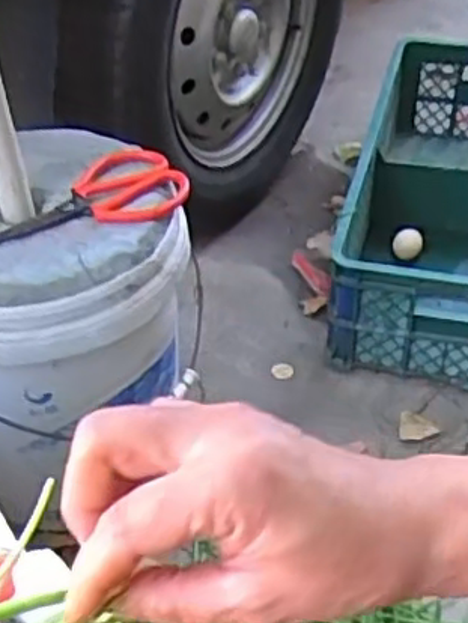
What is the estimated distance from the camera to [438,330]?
1.140m

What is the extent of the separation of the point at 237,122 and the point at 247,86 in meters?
0.058

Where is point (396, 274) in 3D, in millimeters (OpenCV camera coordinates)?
(199, -44, 1106)

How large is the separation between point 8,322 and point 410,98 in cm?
103.7

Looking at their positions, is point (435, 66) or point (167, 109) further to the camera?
point (435, 66)

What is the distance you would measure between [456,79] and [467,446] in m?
0.742

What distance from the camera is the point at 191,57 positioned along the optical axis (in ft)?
4.074

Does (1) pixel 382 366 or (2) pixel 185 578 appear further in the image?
(1) pixel 382 366

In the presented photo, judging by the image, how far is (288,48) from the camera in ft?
4.724

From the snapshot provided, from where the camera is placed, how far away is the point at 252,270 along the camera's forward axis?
4.459ft

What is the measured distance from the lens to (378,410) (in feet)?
3.754

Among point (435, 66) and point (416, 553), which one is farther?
point (435, 66)

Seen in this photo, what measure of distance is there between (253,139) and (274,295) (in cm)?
27.0

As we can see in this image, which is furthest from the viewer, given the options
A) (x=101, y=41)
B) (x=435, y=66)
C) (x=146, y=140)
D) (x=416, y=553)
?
(x=435, y=66)

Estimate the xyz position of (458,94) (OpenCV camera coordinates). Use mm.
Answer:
(386, -371, 1588)

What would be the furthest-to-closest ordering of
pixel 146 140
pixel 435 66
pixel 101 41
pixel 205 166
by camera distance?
1. pixel 435 66
2. pixel 205 166
3. pixel 146 140
4. pixel 101 41

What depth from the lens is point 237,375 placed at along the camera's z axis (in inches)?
48.04

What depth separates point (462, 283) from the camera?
1086mm

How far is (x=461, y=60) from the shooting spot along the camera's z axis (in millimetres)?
1534

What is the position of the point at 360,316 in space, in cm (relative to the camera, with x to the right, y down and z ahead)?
(16.3, 0.8, 115.6)

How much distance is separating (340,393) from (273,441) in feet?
2.952

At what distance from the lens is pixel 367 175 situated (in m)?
1.289
